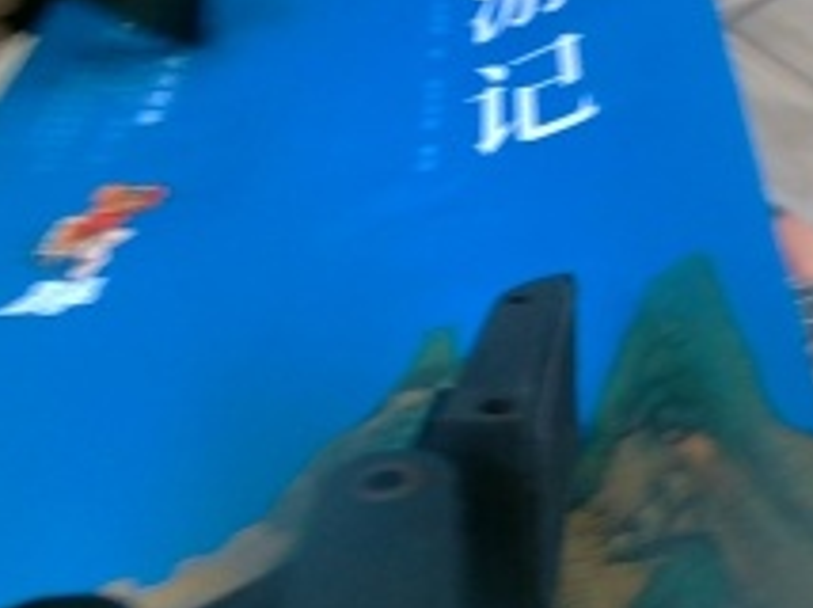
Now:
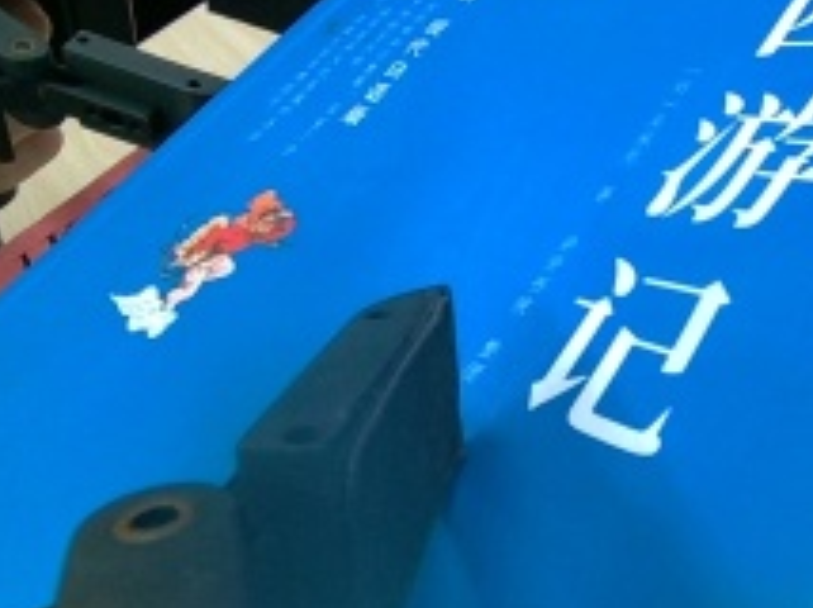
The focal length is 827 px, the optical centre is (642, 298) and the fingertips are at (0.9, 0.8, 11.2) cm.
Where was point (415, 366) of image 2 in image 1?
[418, 431]
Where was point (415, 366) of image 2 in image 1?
[418, 431]
